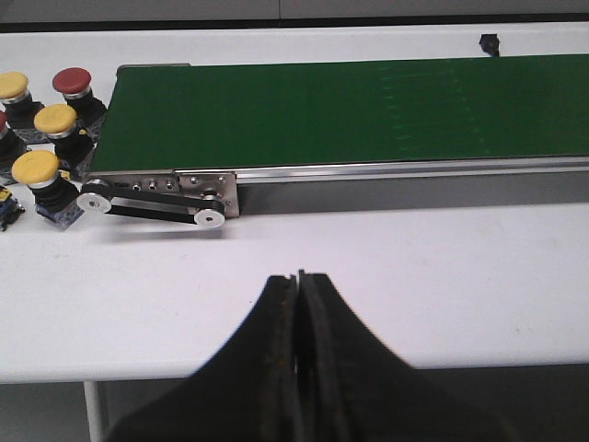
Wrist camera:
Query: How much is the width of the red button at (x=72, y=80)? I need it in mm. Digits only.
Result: 37
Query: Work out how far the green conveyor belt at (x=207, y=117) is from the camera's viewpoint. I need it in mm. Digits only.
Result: 441
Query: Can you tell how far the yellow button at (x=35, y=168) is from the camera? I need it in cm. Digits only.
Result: 39.6
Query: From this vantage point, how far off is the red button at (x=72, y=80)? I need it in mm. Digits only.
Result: 467
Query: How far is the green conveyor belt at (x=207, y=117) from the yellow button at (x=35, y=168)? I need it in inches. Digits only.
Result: 6.2
